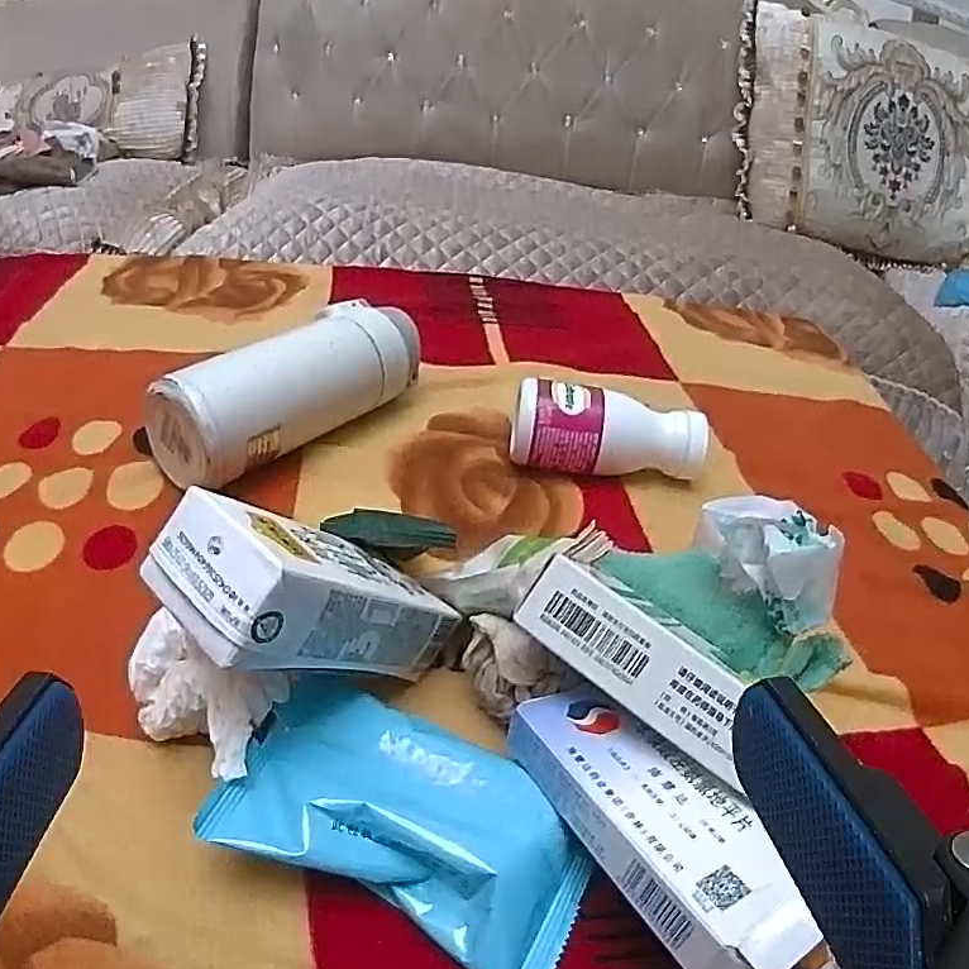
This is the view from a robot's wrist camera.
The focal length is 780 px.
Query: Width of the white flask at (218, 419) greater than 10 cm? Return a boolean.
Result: false
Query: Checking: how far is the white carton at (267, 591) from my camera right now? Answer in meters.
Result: roughly 0.207 m
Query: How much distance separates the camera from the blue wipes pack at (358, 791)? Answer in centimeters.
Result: roughly 22.9 cm
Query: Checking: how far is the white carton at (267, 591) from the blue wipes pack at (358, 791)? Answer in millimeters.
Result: roughly 74 mm
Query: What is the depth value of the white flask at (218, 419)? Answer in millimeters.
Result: roughly 372 mm
